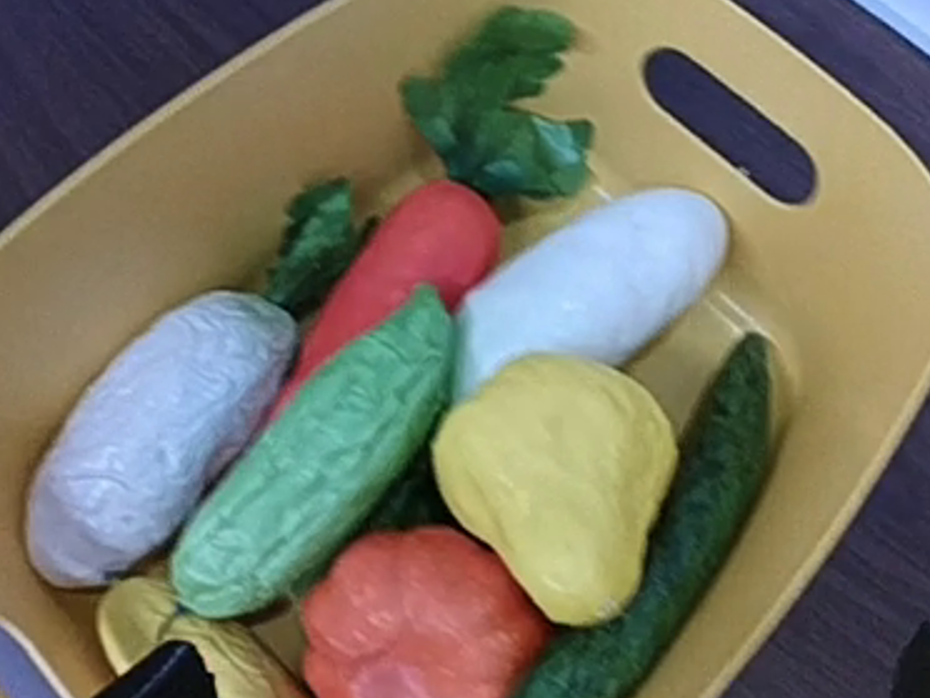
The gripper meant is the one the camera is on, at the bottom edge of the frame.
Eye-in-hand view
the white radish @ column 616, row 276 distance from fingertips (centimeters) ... 20.0
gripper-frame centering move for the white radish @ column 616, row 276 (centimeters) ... right: 2.3, down: 4.1
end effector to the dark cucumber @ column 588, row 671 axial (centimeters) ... 7.7
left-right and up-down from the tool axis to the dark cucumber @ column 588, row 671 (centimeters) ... right: 1.0, down: 9.8
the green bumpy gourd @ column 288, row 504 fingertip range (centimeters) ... 15.7
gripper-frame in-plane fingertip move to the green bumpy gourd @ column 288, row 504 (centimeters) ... left: 7.5, down: 7.5
